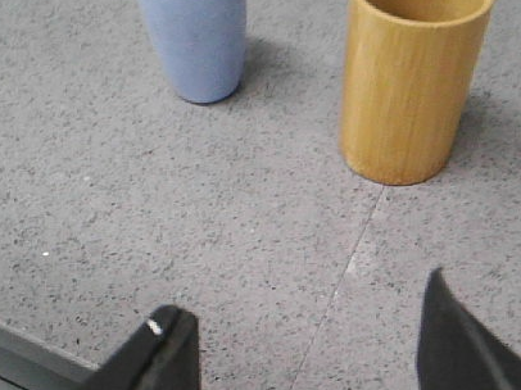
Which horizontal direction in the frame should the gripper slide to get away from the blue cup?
Right
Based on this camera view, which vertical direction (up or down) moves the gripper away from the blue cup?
Down
